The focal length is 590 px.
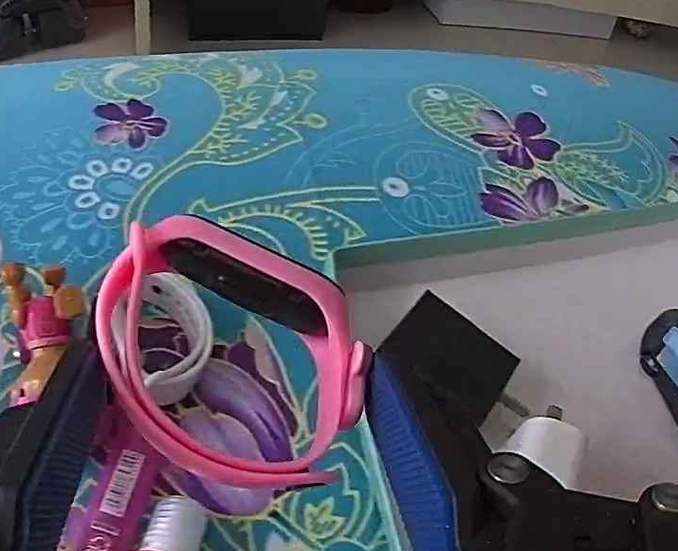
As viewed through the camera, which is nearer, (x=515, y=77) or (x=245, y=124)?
(x=245, y=124)

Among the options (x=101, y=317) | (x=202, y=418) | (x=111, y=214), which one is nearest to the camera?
(x=101, y=317)

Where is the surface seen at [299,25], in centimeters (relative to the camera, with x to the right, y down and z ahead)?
(-7.9, -57.1, 124.6)

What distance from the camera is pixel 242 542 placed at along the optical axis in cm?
19.4

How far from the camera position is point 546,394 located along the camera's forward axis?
0.25 m

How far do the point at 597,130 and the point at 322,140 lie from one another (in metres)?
0.21

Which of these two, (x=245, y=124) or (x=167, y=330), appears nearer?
(x=167, y=330)

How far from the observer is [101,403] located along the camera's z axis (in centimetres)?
10.7

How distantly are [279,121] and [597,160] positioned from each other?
0.724ft

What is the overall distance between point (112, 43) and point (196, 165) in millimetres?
984

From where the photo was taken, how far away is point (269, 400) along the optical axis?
23.4 cm

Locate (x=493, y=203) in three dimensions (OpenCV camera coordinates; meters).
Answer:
(0.091, -0.039, 0.329)

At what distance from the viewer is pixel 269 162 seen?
316mm

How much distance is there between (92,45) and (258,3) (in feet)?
1.25

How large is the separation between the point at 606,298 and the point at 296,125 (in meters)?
0.20

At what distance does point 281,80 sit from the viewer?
365 millimetres

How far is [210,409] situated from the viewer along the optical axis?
0.23 meters

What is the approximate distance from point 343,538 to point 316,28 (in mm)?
1257

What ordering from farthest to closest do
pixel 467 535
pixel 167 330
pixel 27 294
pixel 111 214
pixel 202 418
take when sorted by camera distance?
pixel 111 214 > pixel 167 330 > pixel 202 418 > pixel 27 294 > pixel 467 535

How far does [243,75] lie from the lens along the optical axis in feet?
1.19

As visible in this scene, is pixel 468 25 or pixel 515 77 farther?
pixel 468 25

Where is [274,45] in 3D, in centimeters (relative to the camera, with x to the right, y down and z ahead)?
(-13.8, -52.4, 125.6)

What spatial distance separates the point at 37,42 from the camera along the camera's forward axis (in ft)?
3.28
